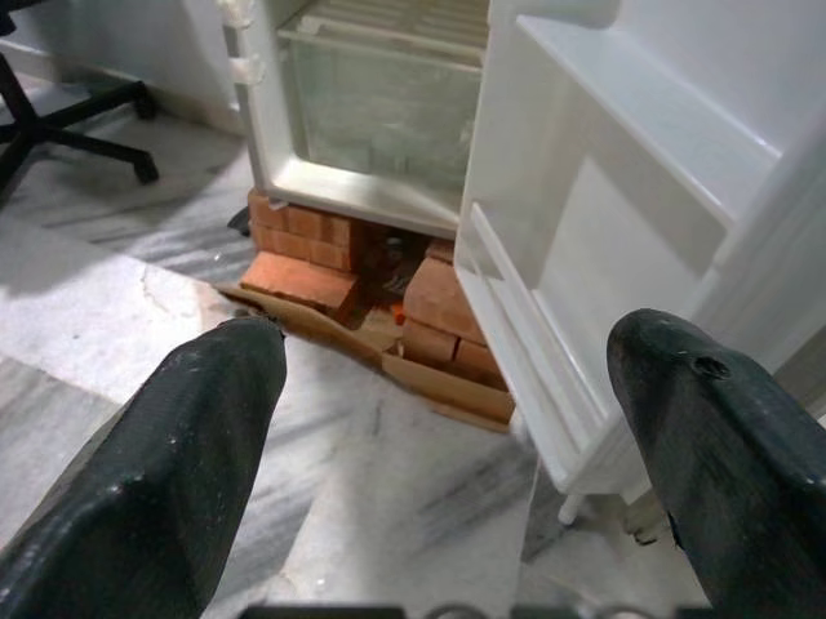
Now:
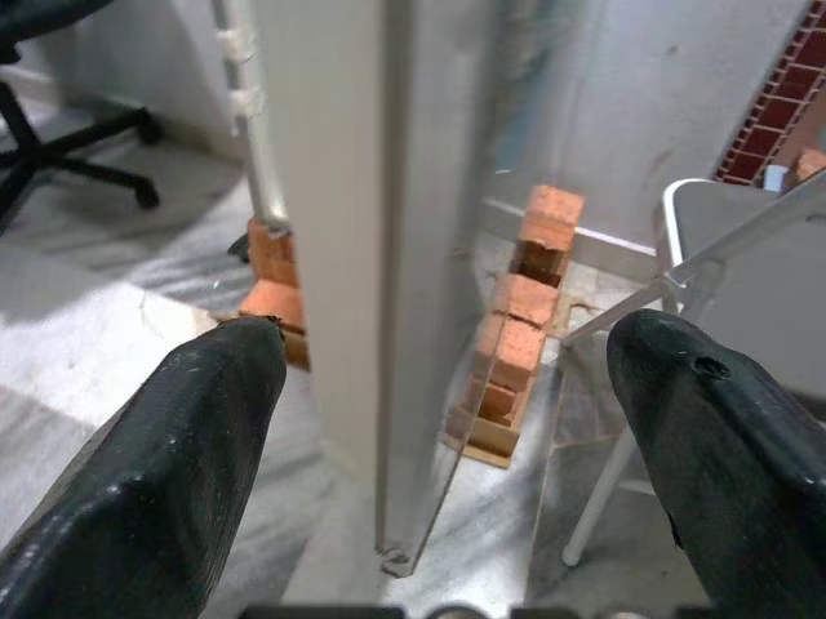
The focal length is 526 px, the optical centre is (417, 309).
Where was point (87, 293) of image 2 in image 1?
[88, 266]
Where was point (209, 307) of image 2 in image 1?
[211, 279]
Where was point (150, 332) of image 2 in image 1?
[152, 303]
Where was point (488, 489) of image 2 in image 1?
[486, 453]
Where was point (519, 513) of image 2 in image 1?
[517, 475]
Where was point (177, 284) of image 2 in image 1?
[178, 257]
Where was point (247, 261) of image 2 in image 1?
[247, 234]
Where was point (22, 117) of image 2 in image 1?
[18, 92]
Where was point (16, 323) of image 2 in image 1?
[19, 295]
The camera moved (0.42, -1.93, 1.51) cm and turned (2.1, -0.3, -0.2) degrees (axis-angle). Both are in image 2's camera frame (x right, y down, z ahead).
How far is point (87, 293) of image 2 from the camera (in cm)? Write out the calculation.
Match in image 1: (88, 266)
Lens distortion: small
Corrected for the turn = (88, 266) rotated by (-2.1, 0.3, 0.2) degrees = (93, 284)
Parallax in y = 284 − 293 = -9 px, too small to triangulate
Depth ≈ 104.4 cm
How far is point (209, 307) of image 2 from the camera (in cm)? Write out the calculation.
Match in image 1: (211, 279)
Lens distortion: small
Corrected for the turn = (211, 279) rotated by (-2.1, 0.3, 0.2) degrees = (215, 298)
Parallax in y = 298 − 307 = -9 px, too small to triangulate
Depth ≈ 103.5 cm
